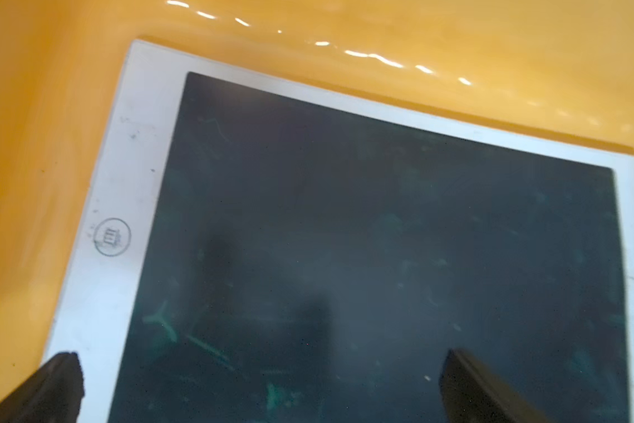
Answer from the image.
Query: Exercise: find the lateral displacement from the fingertips to the white-framed tablet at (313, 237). No need to be exact. Tell me briefly.
Result: Approximately 2 centimeters right.
Query: How far forward, along the gripper's axis, is the white-framed tablet from the tips of the jaws? No need to be exact. Tell me briefly.
Result: 6 centimeters ahead.
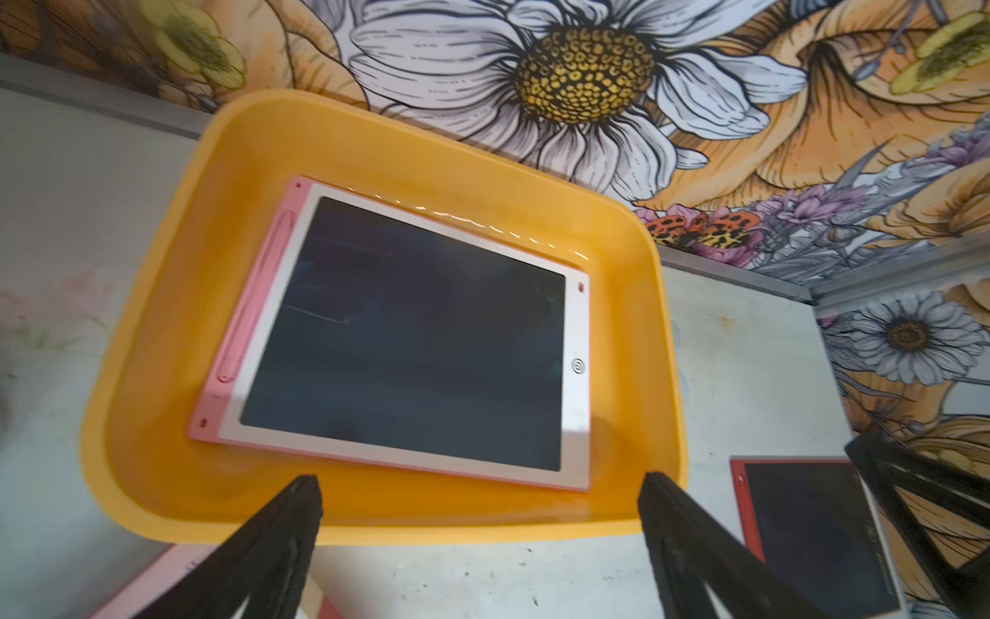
Query: Exercise: find the lateral displacement from the fingertips to the tablet at (403, 351). No need to be exact. Tell me briefly.
Result: Approximately 6 centimeters left.
Query: How far forward, along the gripper's axis, is the tablet at (403, 351) from the tips of the jaws? No need to be exact. Tell me briefly.
Result: 16 centimeters ahead.
